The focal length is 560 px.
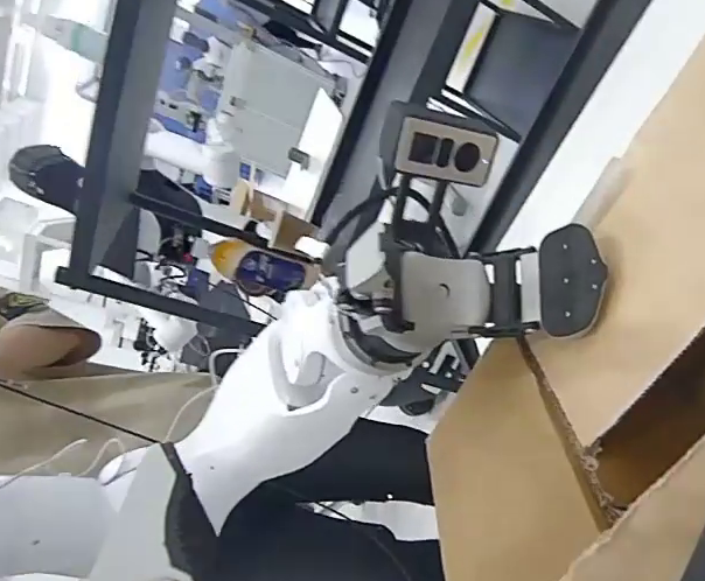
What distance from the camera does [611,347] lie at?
0.819 feet

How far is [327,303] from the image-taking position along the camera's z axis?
0.402 m

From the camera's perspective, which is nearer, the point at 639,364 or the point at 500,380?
the point at 639,364

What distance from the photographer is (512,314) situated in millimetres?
306

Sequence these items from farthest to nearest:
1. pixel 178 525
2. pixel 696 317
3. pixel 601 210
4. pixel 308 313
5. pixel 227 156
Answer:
1. pixel 227 156
2. pixel 308 313
3. pixel 601 210
4. pixel 696 317
5. pixel 178 525

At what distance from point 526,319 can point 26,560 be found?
48.3 centimetres

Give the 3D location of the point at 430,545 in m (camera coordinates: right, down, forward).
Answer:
(0.131, 0.490, 0.999)

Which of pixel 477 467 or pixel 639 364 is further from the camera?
pixel 477 467

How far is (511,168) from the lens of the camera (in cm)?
109.3

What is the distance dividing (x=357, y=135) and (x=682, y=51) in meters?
0.597

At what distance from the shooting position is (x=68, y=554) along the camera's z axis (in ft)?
1.735

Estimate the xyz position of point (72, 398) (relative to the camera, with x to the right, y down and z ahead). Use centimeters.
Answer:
(-40.3, 16.7, 89.7)

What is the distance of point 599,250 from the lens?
27.9cm

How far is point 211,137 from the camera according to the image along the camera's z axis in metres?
1.698

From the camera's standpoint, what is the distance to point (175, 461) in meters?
0.113

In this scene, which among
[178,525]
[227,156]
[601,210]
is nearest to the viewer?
[178,525]

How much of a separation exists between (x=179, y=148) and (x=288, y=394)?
4.308 ft

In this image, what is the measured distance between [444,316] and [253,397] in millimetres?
228

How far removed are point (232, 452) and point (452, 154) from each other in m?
0.315

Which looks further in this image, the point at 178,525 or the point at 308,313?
the point at 308,313

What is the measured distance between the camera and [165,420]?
89.7 centimetres

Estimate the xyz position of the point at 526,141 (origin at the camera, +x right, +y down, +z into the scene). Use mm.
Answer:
(313, -268, 1054)

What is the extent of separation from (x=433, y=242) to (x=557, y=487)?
0.162m
